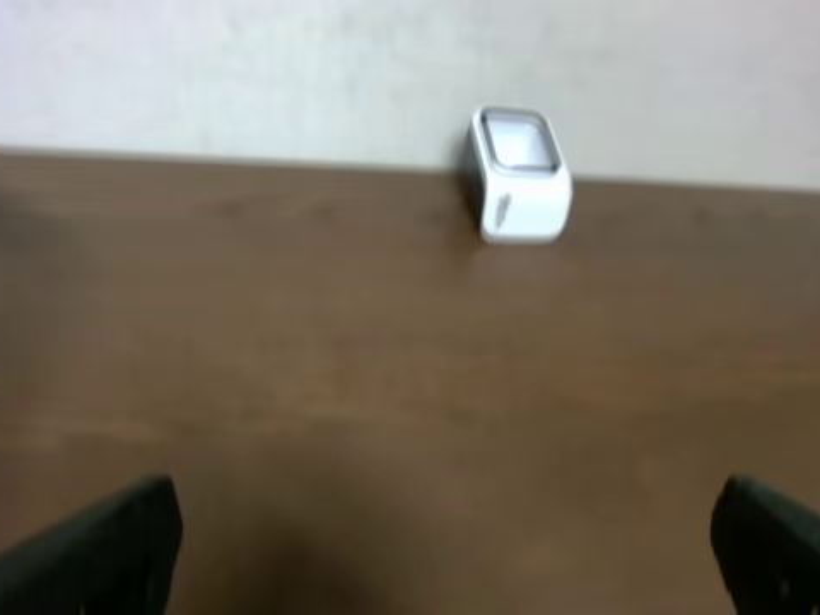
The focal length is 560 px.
Q1. From the wrist camera view, is the small box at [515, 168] on the gripper's left side?
A1. No

Q2. In the direction the gripper is pointing, how far off is the small box? Answer in a sentence.
A2. The forward distance from the fingertips along the tool axis to the small box is 43 centimeters.

